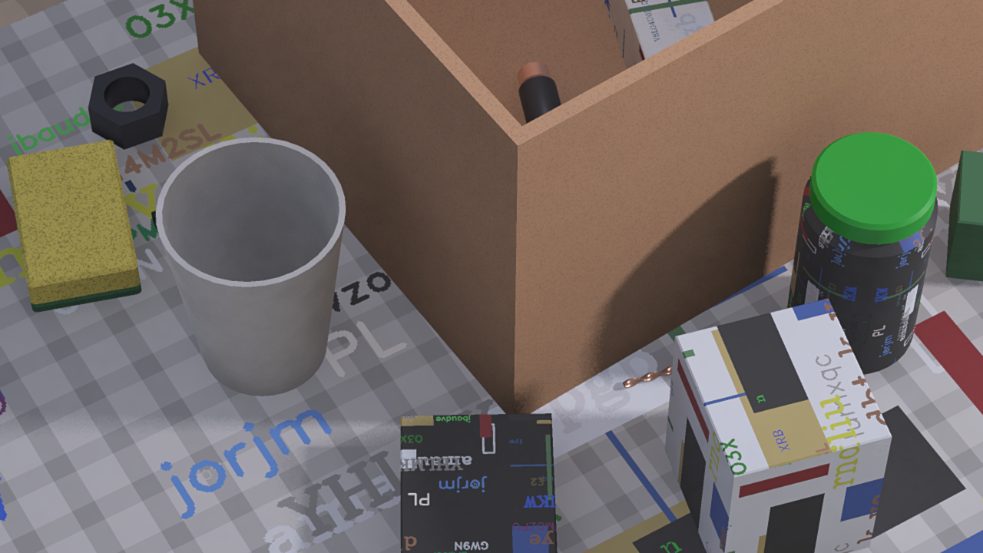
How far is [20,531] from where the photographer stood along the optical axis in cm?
143.0

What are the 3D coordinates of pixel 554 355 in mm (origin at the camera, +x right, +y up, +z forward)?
(31, -39, 1445)

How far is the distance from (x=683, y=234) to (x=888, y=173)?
106 millimetres

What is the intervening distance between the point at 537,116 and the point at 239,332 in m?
0.231

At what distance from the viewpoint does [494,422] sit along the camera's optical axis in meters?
1.436

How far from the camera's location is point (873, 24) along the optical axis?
1.410 metres

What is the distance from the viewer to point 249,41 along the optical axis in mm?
1532

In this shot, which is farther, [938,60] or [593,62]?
[593,62]

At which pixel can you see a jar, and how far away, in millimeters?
[867, 241], 1394 millimeters

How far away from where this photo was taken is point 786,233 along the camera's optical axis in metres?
1.504

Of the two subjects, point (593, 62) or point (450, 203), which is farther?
point (593, 62)

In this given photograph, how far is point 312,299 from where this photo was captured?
1.415 m

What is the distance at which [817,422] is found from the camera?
1350 mm

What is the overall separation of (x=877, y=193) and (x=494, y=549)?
24.9 cm

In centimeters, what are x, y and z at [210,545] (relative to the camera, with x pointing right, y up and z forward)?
(-13.7, -13.1, 142.5)

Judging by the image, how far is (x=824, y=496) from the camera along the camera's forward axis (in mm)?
1372

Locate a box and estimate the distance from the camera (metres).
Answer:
(776, 435), 1.346 metres

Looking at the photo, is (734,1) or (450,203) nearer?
(450,203)

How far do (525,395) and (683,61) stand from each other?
8.47 inches
